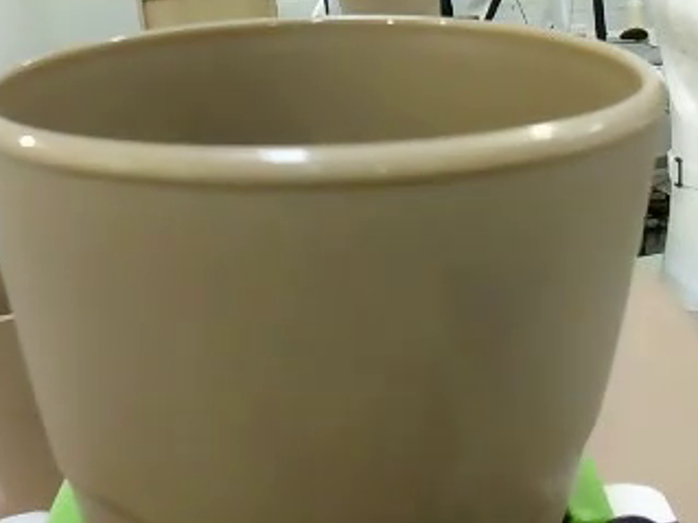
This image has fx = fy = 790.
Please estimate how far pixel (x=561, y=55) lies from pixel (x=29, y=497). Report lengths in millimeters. roughly 370 millimeters
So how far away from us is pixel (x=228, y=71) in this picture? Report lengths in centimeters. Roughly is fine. Approximately 12 centimeters.
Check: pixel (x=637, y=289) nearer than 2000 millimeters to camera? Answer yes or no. yes
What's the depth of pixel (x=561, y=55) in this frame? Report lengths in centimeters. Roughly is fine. Its depth is about 10 centimeters.
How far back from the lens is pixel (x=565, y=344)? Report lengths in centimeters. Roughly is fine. I'd say 7 centimeters.
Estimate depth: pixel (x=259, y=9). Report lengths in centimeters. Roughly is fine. 224 centimeters.
